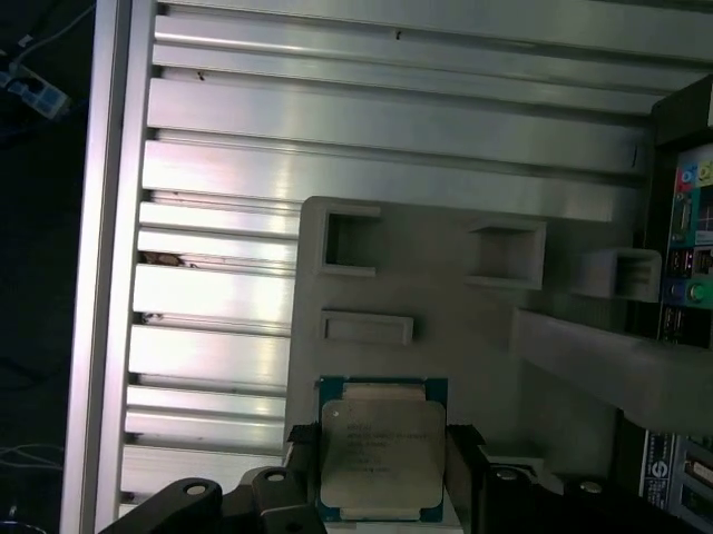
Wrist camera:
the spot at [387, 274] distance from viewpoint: 27.9 cm
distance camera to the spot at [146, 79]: 27.7 cm
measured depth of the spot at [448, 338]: 28.2 cm
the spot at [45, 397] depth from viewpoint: 107.7 cm
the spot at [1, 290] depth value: 106.3 cm
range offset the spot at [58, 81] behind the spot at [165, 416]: 77.5 cm
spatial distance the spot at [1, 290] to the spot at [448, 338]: 121.0 cm
